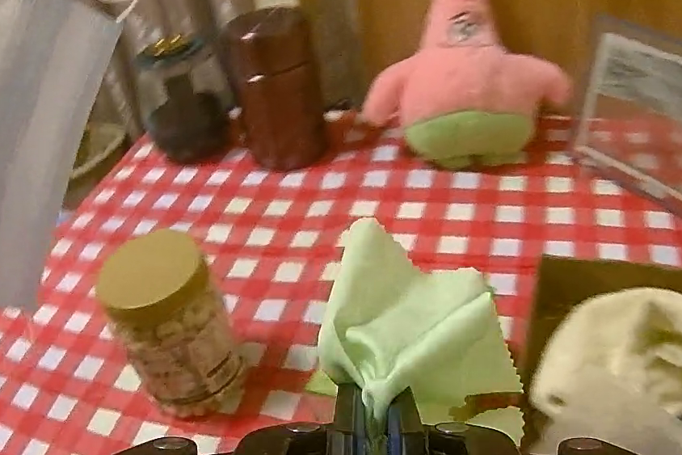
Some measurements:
1. Check the length of the jar at (x=156, y=289). Measure in millimetres.
My estimate is 159 mm.
2. How far would I have to move to get from the plush at (x=465, y=99) to the light green cloth at (x=398, y=326) in a straight line? Measure in millimetres.
Close to 545 mm.
